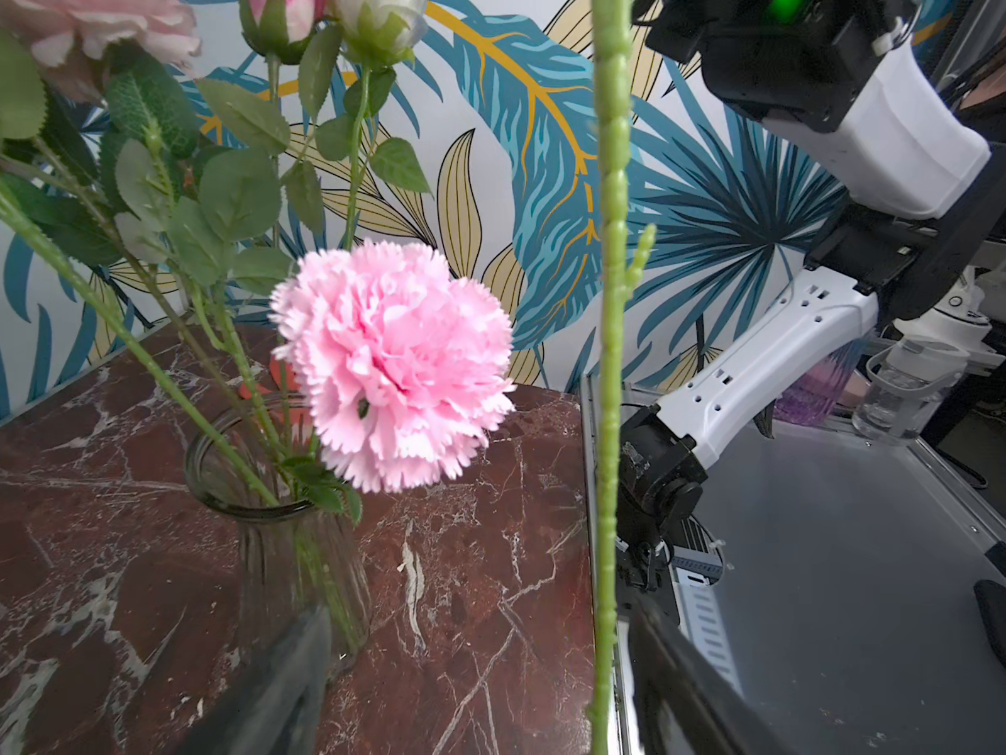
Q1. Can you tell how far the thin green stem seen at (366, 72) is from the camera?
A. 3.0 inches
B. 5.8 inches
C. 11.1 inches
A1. C. 11.1 inches

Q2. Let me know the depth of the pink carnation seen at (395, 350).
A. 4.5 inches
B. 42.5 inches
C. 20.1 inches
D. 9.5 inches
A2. A. 4.5 inches

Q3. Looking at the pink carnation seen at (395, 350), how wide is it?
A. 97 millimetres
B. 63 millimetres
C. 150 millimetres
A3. B. 63 millimetres

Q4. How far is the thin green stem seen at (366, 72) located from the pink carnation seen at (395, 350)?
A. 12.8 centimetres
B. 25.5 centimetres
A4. B. 25.5 centimetres

